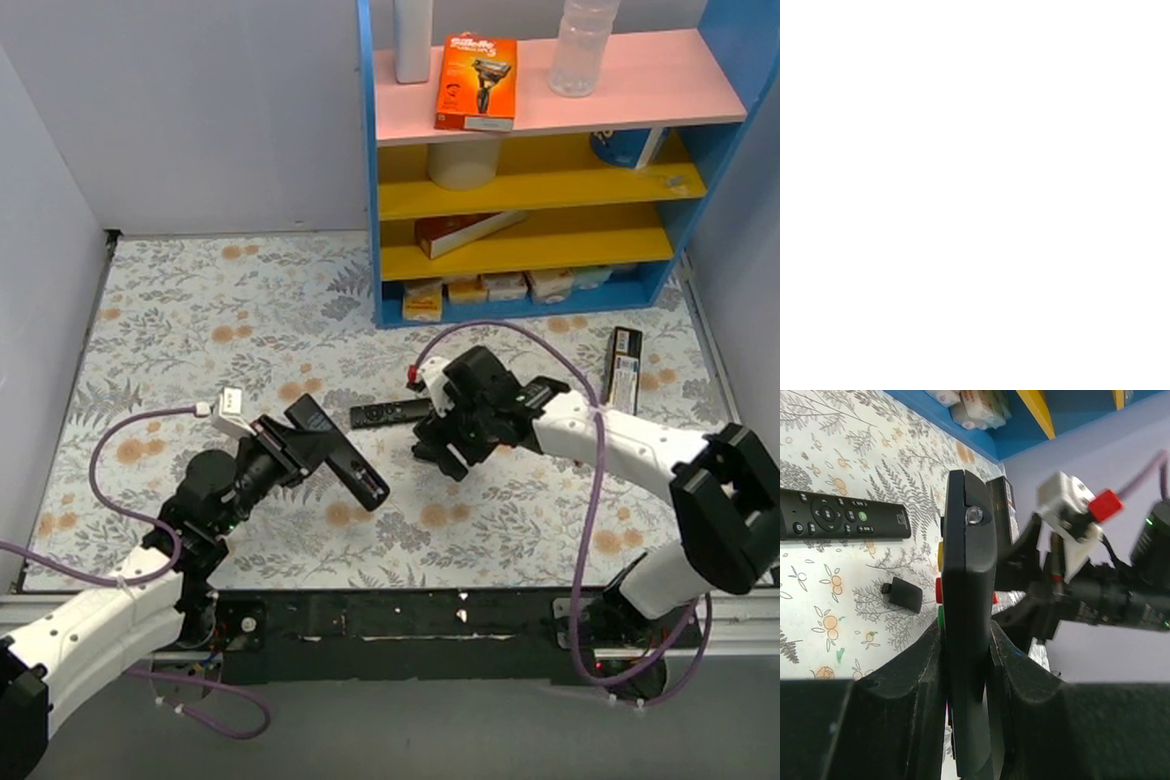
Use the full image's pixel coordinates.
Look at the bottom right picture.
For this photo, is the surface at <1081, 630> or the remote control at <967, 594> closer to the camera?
The remote control at <967, 594>.
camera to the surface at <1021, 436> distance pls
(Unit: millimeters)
Around 694 mm.
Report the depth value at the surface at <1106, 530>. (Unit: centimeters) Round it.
Around 74 cm.
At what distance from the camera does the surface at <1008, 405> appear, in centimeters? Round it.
Around 67 cm.
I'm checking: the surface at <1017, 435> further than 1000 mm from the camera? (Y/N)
N.
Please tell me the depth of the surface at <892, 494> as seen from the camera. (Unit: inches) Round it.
Around 14 in.
